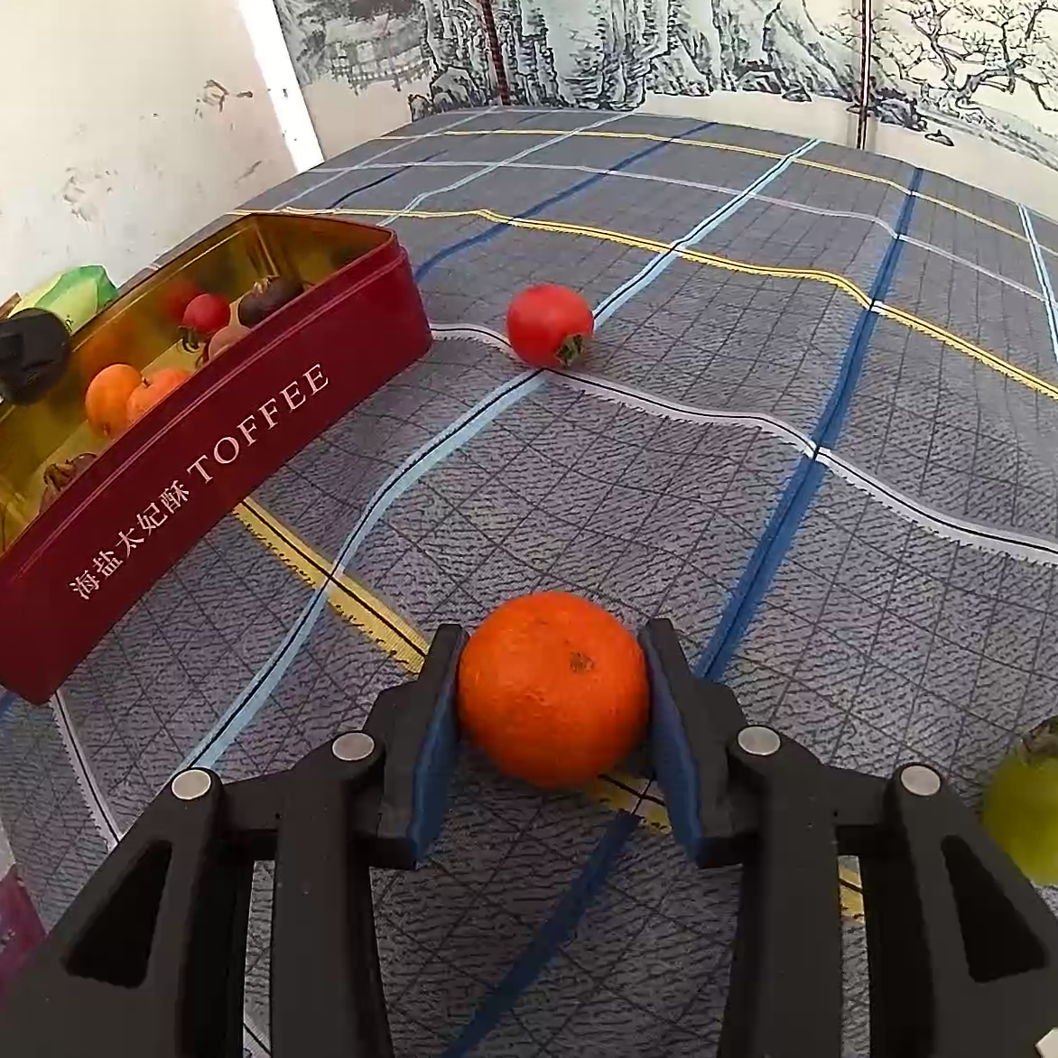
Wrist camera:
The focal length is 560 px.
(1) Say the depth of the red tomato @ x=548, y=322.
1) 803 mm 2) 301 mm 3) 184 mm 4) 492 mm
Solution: 3
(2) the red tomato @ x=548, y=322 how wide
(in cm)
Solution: 3.0 cm
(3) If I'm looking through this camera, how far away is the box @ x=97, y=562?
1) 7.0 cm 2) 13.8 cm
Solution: 2
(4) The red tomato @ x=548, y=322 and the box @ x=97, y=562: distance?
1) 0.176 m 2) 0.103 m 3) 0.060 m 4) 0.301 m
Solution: 1
